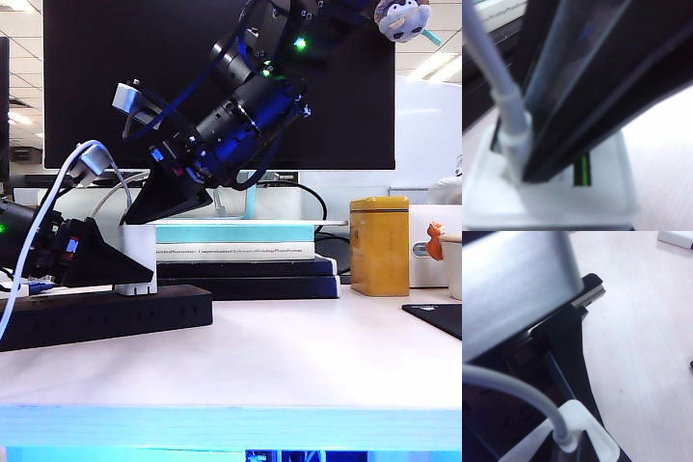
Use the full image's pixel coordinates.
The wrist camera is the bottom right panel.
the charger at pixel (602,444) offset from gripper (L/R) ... 1.3cm right
